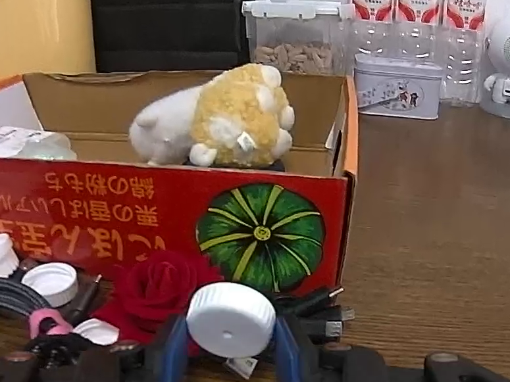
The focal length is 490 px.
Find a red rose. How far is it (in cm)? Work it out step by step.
Location: (165, 284)
Endpoints: (109, 324), (191, 254)
Size in the image = sqrt((191 - 109)^2 + (324 - 254)^2) = 108 px
Real size ≈ 4.6 cm
Depth = focal length * real size / size in the image = 490 * 4.6 / 108 = 20.9 cm
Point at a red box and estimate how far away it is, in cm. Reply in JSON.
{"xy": [99, 208], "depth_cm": 23.3}
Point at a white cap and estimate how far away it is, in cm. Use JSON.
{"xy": [231, 321], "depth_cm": 14.2}
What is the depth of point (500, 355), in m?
0.20
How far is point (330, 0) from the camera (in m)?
0.63
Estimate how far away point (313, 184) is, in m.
0.20
